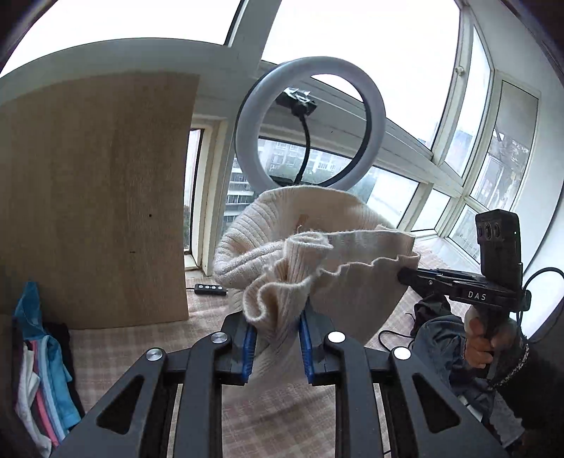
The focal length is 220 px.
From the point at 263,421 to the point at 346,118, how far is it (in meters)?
0.517

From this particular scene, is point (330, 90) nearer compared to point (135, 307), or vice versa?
point (135, 307)

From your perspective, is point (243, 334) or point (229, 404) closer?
point (243, 334)

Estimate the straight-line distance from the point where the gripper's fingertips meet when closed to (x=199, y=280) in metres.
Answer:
0.314

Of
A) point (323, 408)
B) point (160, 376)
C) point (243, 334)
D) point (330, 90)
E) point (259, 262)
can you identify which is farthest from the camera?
point (330, 90)

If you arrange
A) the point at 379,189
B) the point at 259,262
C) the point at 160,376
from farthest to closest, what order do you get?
the point at 379,189, the point at 259,262, the point at 160,376

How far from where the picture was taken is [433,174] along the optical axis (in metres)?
0.712

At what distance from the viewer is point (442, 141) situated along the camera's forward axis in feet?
2.221

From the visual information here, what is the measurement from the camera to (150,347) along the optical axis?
259 millimetres

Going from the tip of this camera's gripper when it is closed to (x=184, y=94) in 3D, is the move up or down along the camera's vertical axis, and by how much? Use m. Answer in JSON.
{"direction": "up", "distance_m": 0.188}

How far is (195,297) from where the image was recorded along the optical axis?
36.5 centimetres

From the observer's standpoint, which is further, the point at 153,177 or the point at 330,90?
the point at 330,90

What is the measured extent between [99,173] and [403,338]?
60.4cm

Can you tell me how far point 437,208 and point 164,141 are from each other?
156.0 centimetres

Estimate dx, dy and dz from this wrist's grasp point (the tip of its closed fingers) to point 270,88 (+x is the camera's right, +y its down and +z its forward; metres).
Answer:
(-0.010, -0.217, 0.086)

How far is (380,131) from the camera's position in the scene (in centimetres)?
32.6

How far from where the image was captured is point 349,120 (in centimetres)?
35.3

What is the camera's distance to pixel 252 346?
0.078 meters

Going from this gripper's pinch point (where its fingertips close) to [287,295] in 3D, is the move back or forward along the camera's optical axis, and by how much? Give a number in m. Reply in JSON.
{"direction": "back", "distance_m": 0.039}

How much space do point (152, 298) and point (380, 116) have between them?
49.2 centimetres

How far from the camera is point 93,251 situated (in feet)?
0.714

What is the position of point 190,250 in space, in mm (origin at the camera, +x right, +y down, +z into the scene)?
(-194, 26, 451)

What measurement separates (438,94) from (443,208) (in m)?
0.959

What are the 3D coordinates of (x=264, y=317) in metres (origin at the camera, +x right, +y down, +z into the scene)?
(-0.006, 0.034, 0.089)

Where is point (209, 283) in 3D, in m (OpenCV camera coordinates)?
(-0.135, 0.087, 0.399)

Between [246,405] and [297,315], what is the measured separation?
0.247 m

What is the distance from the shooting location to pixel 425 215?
1110 millimetres
